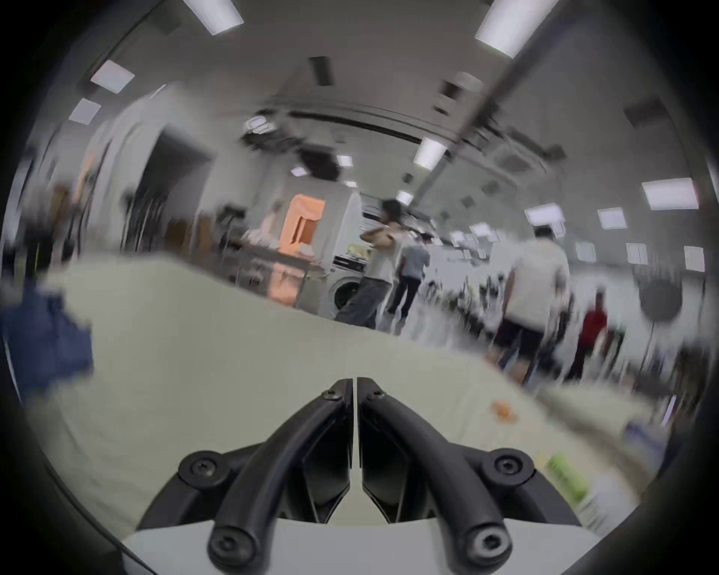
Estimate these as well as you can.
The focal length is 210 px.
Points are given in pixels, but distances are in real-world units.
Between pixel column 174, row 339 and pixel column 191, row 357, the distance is 3.7 inches.
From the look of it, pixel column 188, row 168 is 155.0 inches from the camera.
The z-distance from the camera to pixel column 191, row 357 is 15.2 inches.
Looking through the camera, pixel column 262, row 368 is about 18.5 inches away.
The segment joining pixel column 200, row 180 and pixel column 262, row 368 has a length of 234.4 inches.
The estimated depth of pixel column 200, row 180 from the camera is 156.7 inches.
